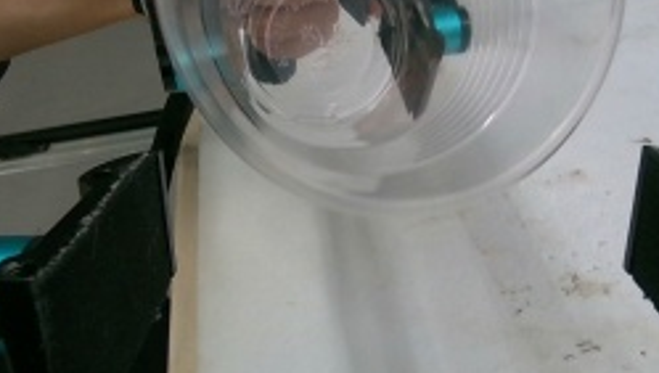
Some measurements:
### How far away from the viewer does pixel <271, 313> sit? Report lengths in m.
0.27 m.

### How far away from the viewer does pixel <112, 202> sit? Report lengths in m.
0.08 m.

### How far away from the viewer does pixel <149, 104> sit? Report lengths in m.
1.77 m.

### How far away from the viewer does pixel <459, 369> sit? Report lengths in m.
0.24 m.

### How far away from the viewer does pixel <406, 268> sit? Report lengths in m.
0.28 m.

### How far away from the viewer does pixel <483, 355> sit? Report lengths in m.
0.24 m.

